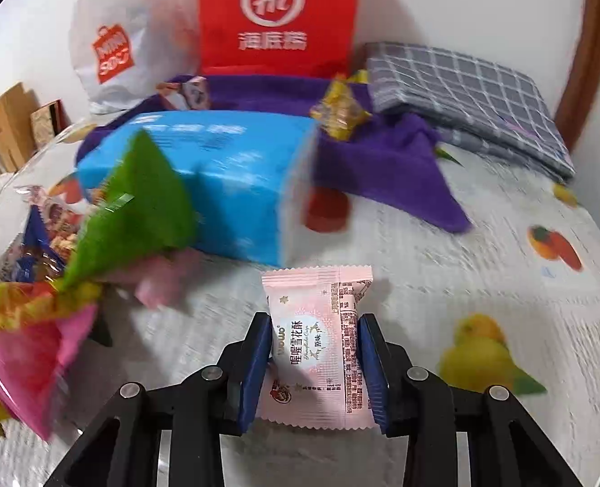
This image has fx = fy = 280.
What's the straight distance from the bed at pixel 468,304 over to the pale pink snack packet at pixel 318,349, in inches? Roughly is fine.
approx 4 in
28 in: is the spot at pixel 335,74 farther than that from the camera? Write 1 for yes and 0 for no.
0
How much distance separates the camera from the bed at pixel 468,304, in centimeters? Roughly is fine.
Close to 14 cm.
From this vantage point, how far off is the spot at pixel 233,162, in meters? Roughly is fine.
Maybe 0.13 m.
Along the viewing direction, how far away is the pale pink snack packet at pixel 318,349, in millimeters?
Somewhere near 105 mm.
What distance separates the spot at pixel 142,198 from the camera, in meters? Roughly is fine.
0.11 m.
